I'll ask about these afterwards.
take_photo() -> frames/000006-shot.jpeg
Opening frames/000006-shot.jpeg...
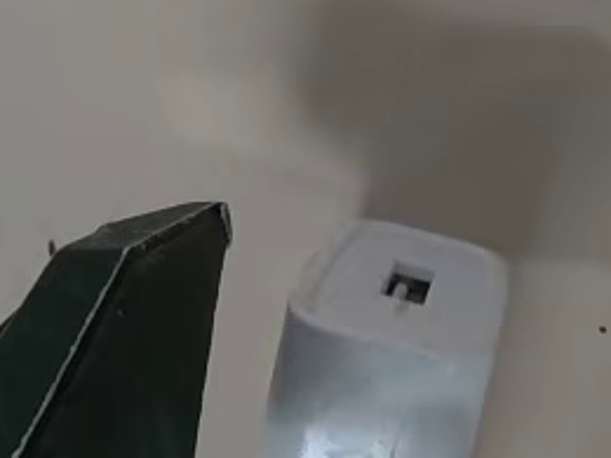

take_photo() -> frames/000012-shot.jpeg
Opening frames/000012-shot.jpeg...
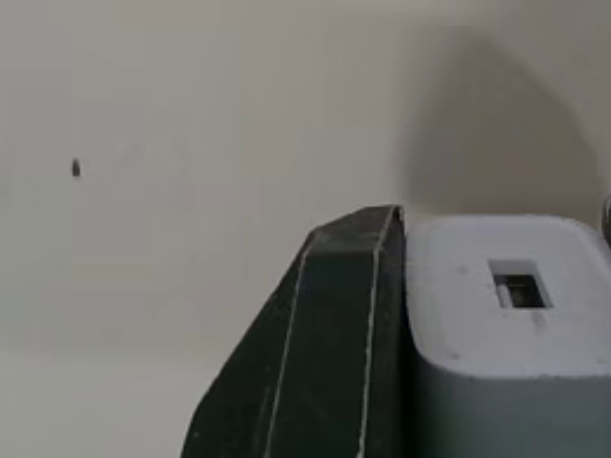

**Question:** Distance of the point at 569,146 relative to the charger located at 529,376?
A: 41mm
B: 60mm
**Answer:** A

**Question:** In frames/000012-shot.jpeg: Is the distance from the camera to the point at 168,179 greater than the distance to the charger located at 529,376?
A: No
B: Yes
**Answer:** B

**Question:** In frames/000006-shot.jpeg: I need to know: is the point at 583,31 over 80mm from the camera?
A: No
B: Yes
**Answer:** B

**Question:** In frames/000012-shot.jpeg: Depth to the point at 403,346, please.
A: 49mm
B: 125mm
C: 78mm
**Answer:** C

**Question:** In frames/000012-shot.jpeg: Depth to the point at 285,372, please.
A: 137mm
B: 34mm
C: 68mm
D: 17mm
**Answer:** C

